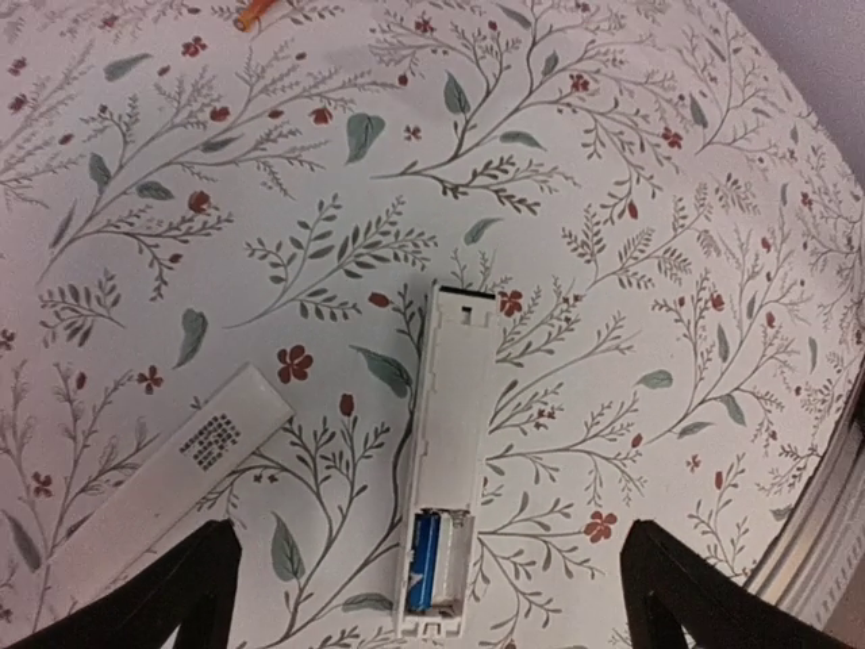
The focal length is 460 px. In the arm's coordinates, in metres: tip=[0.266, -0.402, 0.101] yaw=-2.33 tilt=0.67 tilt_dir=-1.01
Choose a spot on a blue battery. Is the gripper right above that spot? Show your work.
Blue battery: pixel (425, 546)
Going straight down, the gripper lands at: (385, 487)
Offset right in the image ≈ 0.014 m
Offset up in the image ≈ -0.022 m
Image right, in the arm's axes = (cos(yaw), sin(yaw)) = (cos(-2.33), sin(-2.33)) = (-0.688, -0.725)
Image up, in the arm's axes = (-sin(yaw), cos(yaw)) = (0.725, -0.688)
Move = offset right × image right + offset up × image up = 0.014 × (-0.688, -0.725) + (-0.022) × (0.725, -0.688) = (-0.026, 0.005) m
Goal = tip + move = (0.266, -0.402) + (-0.026, 0.005) = (0.240, -0.397) m
Distance to move = √((-0.026)² + 0.005²) = 0.026 m
Lined up (within 0.02 m)? 0.026 ≥ 0.02, so no
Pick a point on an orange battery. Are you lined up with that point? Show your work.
Orange battery: pixel (248, 19)
Going straight down, the gripper lands at: (385, 487)
Offset right in the image ≈ -0.092 m
Offset up in the image ≈ 0.251 m
Image right, in the arm's axes = (cos(yaw), sin(yaw)) = (cos(-2.33), sin(-2.33)) = (-0.688, -0.725)
Image up, in the arm's axes = (-sin(yaw), cos(yaw)) = (0.725, -0.688)
Move = offset right × image right + offset up × image up = -0.092 × (-0.688, -0.725) + 0.251 × (0.725, -0.688) = (0.245, -0.106) m
Goal = tip + move = (0.266, -0.402) + (0.245, -0.106) = (0.511, -0.508) m
Distance to move = √(0.245² + (-0.106)²) = 0.267 m
Lined up (within 0.02 m)? 0.267 ≥ 0.02, so no
